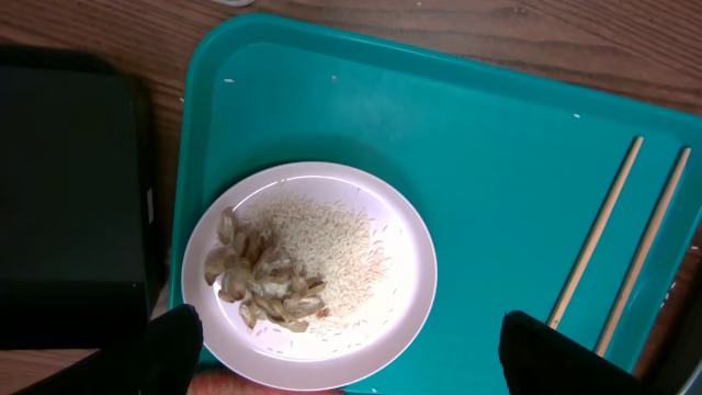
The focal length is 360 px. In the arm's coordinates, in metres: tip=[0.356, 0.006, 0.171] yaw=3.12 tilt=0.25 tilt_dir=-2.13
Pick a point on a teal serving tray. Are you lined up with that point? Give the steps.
Teal serving tray: pixel (498, 143)
Where the gripper would land: (321, 190)
Error right in the picture ≈ 0.135 m
Error up in the picture ≈ 0.033 m
Picture right, in the arm's axes = (cos(yaw), sin(yaw)) = (cos(3.12), sin(3.12)) = (-1.000, 0.022)
Picture up, in the arm's axes = (-sin(yaw), cos(yaw)) = (-0.022, -1.000)
Move = error right × picture right + error up × picture up = 0.135 × (-1.000, 0.022) + 0.033 × (-0.022, -1.000) = (-0.136, -0.030) m
New position = tip + move = (0.356, 0.006) + (-0.136, -0.030) = (0.220, -0.024) m
Length of the move = √((-0.136)² + (-0.030)²) = 0.139 m
Lined up (within 0.02 m)? 0.139 ≥ 0.02, so no
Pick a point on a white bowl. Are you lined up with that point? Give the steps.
White bowl: pixel (289, 361)
Where the gripper would land: (321, 190)
Error right in the picture ≈ -0.027 m
Error up in the picture ≈ -0.146 m
Picture right, in the arm's axes = (cos(yaw), sin(yaw)) = (cos(3.12), sin(3.12)) = (-1.000, 0.022)
Picture up, in the arm's axes = (-sin(yaw), cos(yaw)) = (-0.022, -1.000)
Move = error right × picture right + error up × picture up = -0.027 × (-1.000, 0.022) + (-0.146) × (-0.022, -1.000) = (0.030, 0.145) m
New position = tip + move = (0.356, 0.006) + (0.030, 0.145) = (0.386, 0.151) m
Length of the move = √(0.030² + 0.145²) = 0.148 m
Lined up (within 0.02 m)? 0.148 ≥ 0.02, so no
